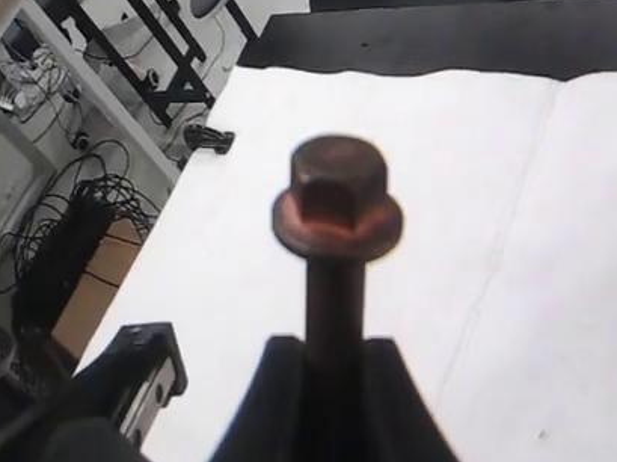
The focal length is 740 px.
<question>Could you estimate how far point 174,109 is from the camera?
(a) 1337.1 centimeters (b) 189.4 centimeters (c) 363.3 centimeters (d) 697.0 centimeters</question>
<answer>b</answer>
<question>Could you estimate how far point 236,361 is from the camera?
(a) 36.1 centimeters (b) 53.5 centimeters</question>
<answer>b</answer>
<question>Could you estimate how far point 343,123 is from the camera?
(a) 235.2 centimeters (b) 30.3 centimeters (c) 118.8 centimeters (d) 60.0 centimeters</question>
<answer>d</answer>
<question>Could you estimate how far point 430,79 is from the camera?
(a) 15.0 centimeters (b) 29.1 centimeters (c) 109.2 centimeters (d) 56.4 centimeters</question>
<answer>d</answer>
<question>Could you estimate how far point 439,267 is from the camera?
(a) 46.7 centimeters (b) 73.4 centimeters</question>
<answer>a</answer>
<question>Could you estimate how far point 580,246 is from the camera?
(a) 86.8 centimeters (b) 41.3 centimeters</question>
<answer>b</answer>
